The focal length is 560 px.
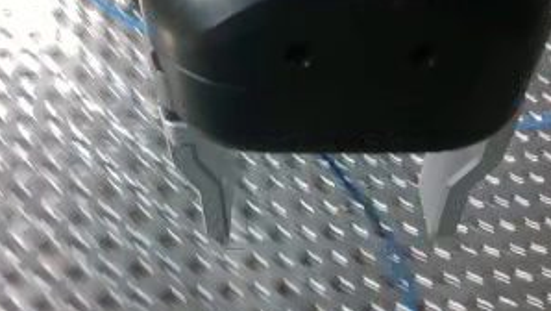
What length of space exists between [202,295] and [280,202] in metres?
0.065

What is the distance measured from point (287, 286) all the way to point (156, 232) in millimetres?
72

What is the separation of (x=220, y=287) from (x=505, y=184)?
0.577 feet

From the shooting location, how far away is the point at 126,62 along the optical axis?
0.335 meters

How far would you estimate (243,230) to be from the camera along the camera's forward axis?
0.953 feet

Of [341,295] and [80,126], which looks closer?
[341,295]

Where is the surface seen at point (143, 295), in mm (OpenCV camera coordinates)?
(-64, 67, 268)

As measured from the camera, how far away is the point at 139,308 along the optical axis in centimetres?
26.5

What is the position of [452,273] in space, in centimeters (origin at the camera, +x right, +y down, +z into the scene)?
(9.3, 6.2, 29.2)

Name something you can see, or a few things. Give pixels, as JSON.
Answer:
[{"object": "blue cable", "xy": [391, 261]}]

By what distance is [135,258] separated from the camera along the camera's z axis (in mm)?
277

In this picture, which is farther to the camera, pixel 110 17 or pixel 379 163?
pixel 110 17

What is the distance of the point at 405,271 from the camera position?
290 millimetres

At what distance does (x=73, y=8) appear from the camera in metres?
0.349

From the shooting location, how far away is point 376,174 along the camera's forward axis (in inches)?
12.45

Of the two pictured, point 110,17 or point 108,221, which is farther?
point 110,17

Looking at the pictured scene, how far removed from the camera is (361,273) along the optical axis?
0.940 ft

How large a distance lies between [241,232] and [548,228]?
174mm
